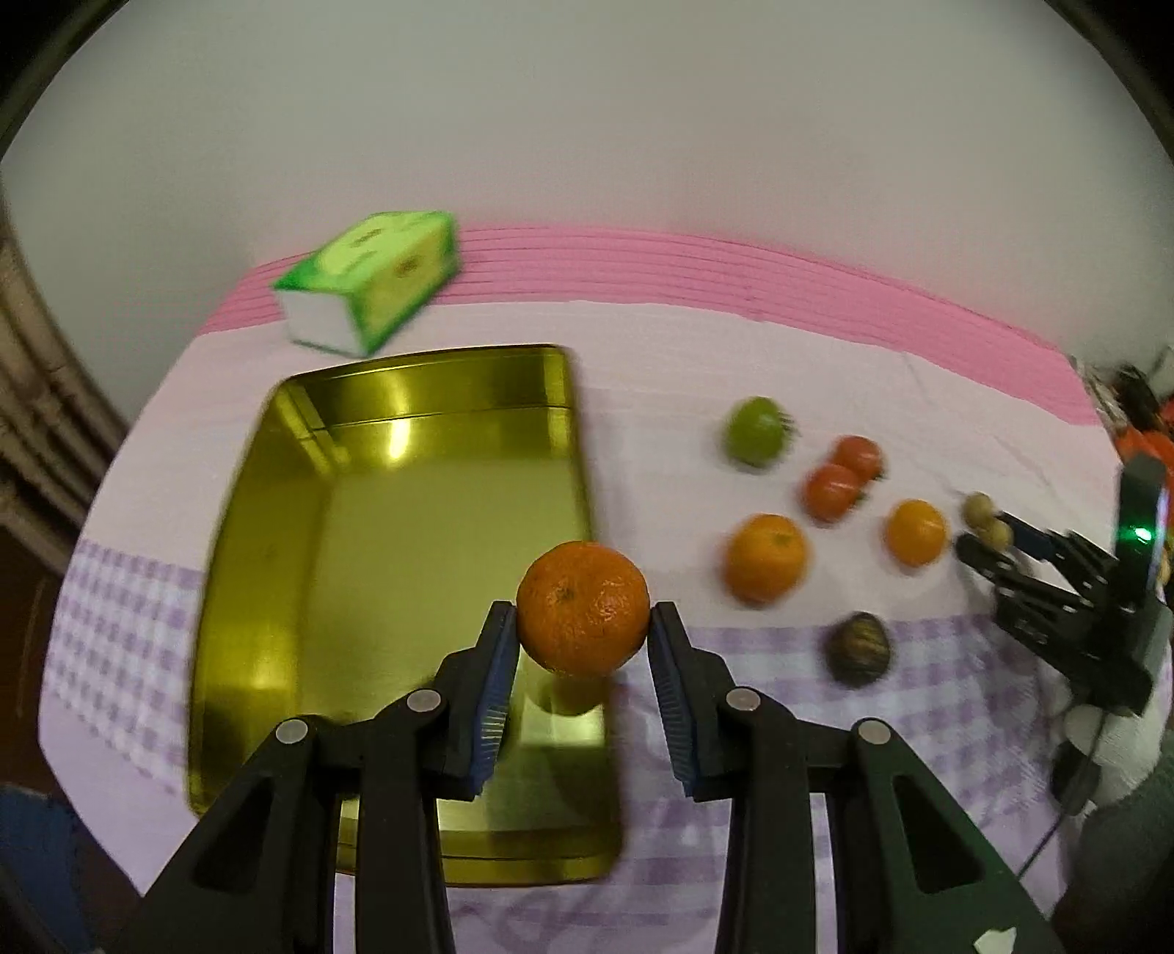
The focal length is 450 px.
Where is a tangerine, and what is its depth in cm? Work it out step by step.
Location: (584, 607)
Edges: (583, 541), (583, 678)
Span in pixels = 678 - 541 = 137 px
Actual span ≈ 3.8 cm
Distance from the camera = focal length × actual span / span in pixels = 450 × 3.8 / 137 = 12.5 cm
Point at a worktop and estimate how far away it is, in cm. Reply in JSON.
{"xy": [661, 412], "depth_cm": 27.0}
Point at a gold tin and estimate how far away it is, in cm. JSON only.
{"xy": [397, 470], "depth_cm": 24.1}
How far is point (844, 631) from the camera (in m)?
0.182
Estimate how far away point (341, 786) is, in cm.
6.2
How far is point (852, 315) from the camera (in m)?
0.353
